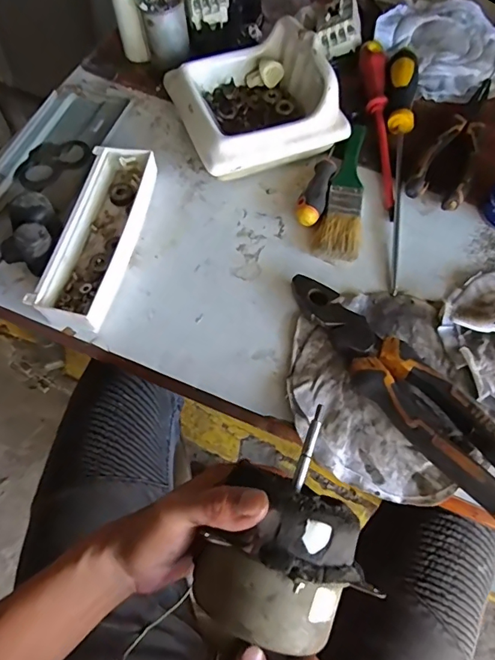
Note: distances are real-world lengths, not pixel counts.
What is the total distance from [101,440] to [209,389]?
0.627ft

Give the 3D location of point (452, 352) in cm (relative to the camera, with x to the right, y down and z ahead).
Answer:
(16.6, 1.8, 36.6)

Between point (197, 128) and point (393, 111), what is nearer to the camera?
point (197, 128)

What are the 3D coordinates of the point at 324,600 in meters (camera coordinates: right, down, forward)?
(0.048, 0.167, 0.281)

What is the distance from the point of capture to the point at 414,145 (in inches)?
18.15

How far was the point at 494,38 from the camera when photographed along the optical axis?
1.738 ft

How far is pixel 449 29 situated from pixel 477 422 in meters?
0.48

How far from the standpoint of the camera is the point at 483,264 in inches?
16.38

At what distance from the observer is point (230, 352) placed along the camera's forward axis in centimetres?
38.3

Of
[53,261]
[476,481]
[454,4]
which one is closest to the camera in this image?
[476,481]

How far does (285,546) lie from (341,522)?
0.127 feet

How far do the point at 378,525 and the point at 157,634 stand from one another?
25.0 centimetres

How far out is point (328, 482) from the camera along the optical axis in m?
1.04

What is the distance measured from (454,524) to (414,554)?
5.1cm

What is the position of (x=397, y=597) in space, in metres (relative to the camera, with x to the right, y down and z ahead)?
(0.142, 0.254, 0.431)

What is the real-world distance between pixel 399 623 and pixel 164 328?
1.139 ft

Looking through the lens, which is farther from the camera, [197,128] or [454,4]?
[454,4]

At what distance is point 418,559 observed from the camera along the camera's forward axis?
1.464 feet

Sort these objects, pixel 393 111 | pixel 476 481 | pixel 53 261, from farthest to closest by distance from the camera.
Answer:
pixel 393 111
pixel 53 261
pixel 476 481

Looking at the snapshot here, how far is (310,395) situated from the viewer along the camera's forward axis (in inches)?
14.05

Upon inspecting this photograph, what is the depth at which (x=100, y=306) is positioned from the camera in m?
0.39

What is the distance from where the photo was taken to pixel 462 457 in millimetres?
308

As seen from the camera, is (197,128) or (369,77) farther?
(369,77)
